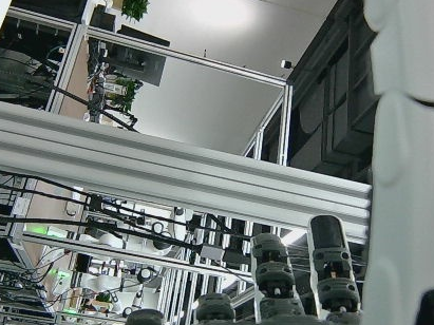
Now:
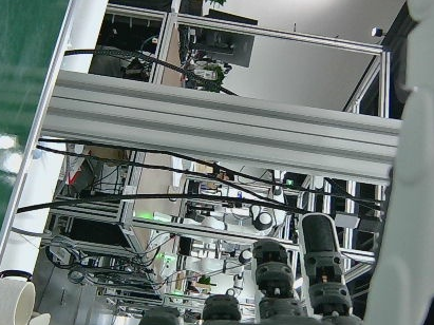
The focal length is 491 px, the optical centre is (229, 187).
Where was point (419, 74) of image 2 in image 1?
moved
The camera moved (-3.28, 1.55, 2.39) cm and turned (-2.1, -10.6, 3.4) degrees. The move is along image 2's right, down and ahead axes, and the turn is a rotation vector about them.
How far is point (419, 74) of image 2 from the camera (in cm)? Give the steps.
Same point in image 1: it moved, so can't triangulate
Depth by eye ~ 13.2 cm
